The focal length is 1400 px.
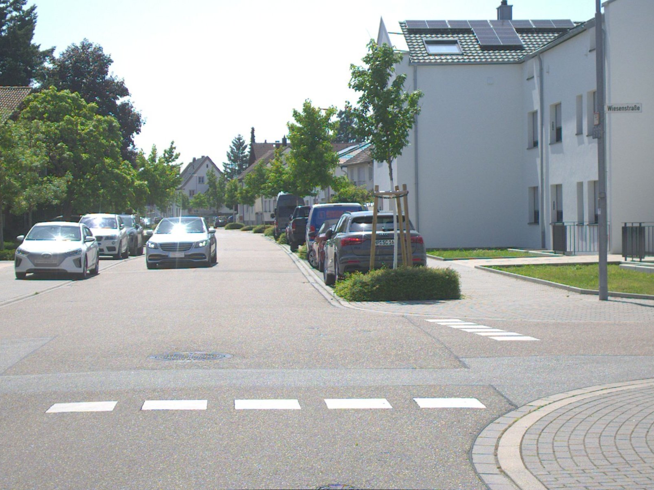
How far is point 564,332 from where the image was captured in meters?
16.9

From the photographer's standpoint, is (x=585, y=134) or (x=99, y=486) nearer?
(x=99, y=486)

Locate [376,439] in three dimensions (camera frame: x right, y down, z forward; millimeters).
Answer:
(330, 1296, 9382)

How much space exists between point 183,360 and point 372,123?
12159mm

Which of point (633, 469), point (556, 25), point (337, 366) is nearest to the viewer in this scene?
point (633, 469)

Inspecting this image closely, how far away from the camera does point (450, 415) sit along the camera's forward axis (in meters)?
10.3

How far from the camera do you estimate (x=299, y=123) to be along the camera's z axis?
4984 centimetres

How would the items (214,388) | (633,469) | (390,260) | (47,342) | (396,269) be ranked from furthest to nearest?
1. (390,260)
2. (396,269)
3. (47,342)
4. (214,388)
5. (633,469)

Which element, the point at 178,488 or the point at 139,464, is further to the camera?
the point at 139,464

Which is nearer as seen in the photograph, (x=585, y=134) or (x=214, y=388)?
(x=214, y=388)

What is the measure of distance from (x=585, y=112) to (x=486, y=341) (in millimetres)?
32618

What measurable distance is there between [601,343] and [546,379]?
320cm

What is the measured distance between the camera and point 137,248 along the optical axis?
52.9m

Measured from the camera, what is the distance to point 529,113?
55.0m

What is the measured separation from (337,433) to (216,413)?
3.95 ft

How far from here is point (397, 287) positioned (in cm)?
2404

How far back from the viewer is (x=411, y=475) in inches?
320

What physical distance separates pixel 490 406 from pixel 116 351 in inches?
205

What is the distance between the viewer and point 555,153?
51334 millimetres

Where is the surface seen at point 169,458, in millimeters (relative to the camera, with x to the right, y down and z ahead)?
(-956, 1290, 8525)

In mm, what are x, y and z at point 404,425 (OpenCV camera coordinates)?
(540, 1255, 9784)

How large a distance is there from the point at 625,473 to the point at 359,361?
19.2 feet

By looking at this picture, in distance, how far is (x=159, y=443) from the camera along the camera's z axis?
29.8 ft
